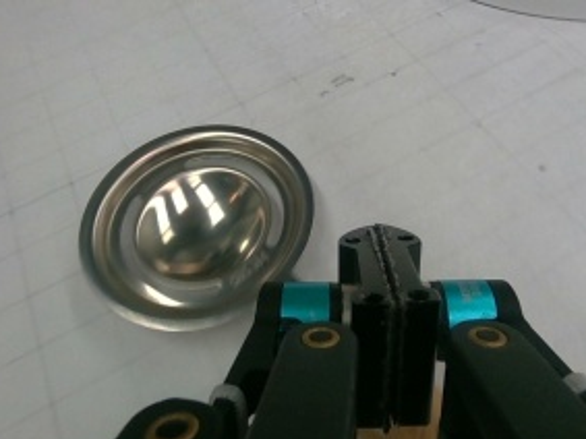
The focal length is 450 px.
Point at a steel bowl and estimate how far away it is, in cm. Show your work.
Position in the image: (199, 214)
Edge pixels: (103, 293), (291, 154)
Apparent span = √((291 - 103)² + (293 - 154)²) = 234 px
True span ≈ 7.5 cm
Depth = focal length · true span / apparent span = 450 · 7.5 / 234 = 14.4 cm
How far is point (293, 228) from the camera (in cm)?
14.4
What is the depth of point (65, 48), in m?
0.212
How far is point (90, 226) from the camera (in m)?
0.146
